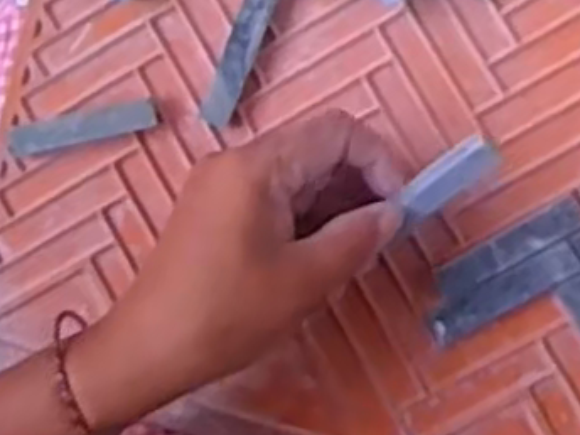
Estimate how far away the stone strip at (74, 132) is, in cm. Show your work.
Endpoints: (7, 146), (158, 110)
True size ≈ 6.6 cm
Size in pixels = √((158 - 7)² + (146 - 110)²) = 155 px
Focal length ≈ 1100 px
Distance = focal length × true size / size in pixels = 1100 × 6.6 / 155 = 46.8 cm
